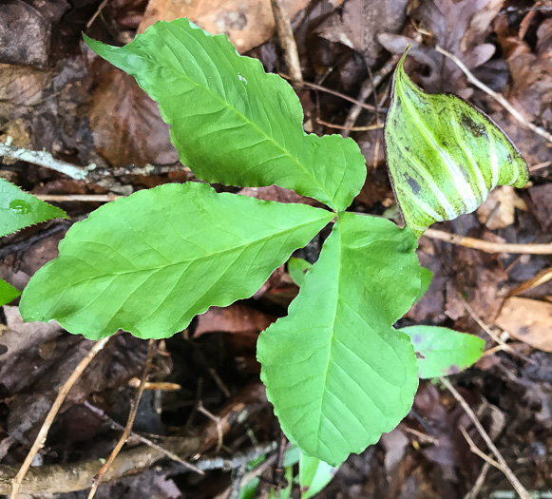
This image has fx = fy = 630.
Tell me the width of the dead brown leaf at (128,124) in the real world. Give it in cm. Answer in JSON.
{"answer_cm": 4.9}

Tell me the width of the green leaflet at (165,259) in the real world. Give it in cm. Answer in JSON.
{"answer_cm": 5.2}

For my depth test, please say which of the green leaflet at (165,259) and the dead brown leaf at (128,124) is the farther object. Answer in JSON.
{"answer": "dead brown leaf"}

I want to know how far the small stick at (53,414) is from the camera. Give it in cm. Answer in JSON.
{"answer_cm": 29.2}

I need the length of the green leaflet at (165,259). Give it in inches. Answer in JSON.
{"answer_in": 4.6}

